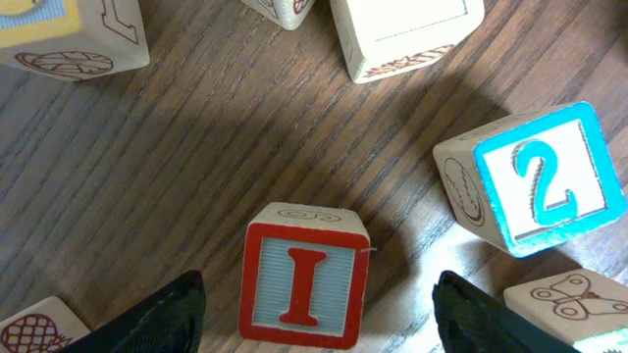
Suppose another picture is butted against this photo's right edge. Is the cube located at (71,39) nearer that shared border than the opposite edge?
No
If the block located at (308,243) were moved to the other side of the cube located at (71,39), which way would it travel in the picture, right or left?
Left
